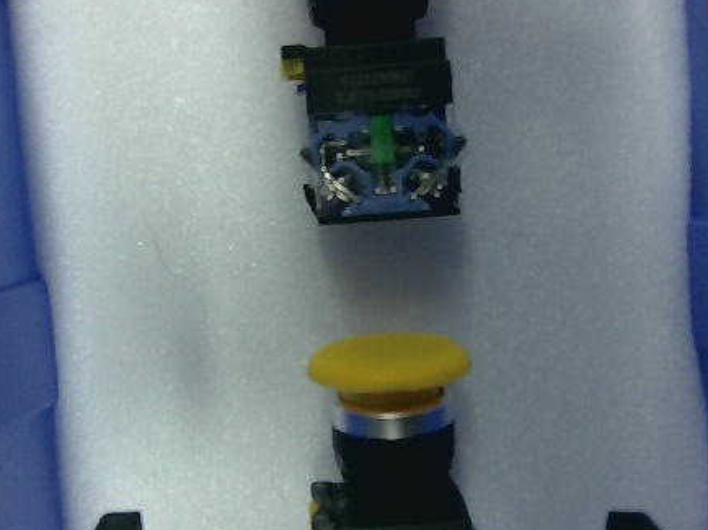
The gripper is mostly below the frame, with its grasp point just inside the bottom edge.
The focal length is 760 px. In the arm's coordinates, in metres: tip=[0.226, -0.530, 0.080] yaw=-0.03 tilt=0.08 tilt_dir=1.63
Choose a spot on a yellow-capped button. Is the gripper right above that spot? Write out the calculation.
Yellow-capped button: pixel (403, 362)
Where the gripper would land: (377, 502)
Error right in the picture ≈ 0.007 m
Error up in the picture ≈ 0.032 m
Picture right, in the arm's axes = (cos(yaw), sin(yaw)) = (cos(-0.03), sin(-0.03)) = (1.000, -0.030)
Picture up, in the arm's axes = (-sin(yaw), cos(yaw)) = (0.030, 1.000)
Move = error right * picture right + error up * picture up = 0.007 * (1.000, -0.030) + 0.032 * (0.030, 1.000) = (0.008, 0.032) m
New position = tip + move = (0.226, -0.530) + (0.008, 0.032) = (0.234, -0.498) m
Distance to move = sqrt(0.008^2 + 0.032^2) = 0.033 m
Lined up (within 0.02 m)? 0.033 >= 0.02, so no
